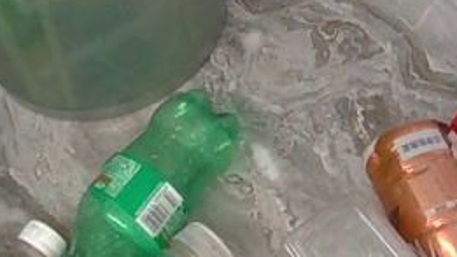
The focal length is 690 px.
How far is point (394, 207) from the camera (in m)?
0.390
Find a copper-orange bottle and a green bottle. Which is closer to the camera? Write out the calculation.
Copper-orange bottle: at (440, 205), depth ≈ 37.0 cm
Green bottle: at (160, 179), depth ≈ 42.6 cm
Depths: 37.0 < 42.6
Closer to the camera: copper-orange bottle
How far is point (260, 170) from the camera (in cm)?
47.6
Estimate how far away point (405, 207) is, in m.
0.382
